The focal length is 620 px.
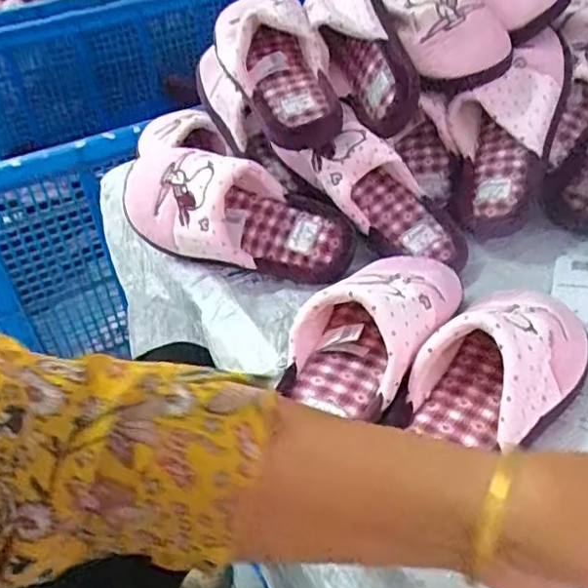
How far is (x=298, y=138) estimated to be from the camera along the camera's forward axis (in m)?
0.575

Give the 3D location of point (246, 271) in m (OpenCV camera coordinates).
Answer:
(-0.045, -0.021, 0.586)

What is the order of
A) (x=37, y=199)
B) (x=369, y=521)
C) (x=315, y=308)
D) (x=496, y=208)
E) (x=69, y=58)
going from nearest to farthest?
(x=369, y=521), (x=315, y=308), (x=496, y=208), (x=37, y=199), (x=69, y=58)

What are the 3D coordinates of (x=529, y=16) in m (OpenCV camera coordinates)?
(0.227, -0.268, 0.589)

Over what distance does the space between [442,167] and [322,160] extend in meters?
0.150

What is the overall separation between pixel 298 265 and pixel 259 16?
0.251 m

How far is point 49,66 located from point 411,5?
930mm

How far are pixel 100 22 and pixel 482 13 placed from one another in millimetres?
994

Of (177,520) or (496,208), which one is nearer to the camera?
(177,520)

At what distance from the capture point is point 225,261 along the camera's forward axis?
582mm

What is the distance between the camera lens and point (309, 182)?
610 mm

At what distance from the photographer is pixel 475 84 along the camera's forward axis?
59.5 cm

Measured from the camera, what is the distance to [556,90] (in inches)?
23.31

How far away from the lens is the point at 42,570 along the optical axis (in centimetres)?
28.7

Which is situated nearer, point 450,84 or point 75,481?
point 75,481

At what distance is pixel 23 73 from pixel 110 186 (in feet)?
2.084

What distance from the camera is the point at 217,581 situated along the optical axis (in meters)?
0.837

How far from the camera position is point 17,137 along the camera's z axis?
1370 mm

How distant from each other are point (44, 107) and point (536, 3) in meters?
1.091

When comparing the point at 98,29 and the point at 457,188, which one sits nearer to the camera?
the point at 457,188

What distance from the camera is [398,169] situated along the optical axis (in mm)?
579

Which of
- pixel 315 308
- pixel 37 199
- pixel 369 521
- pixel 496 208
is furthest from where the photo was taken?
pixel 37 199

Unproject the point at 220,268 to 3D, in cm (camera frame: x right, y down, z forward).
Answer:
(-7.0, -2.4, 59.4)
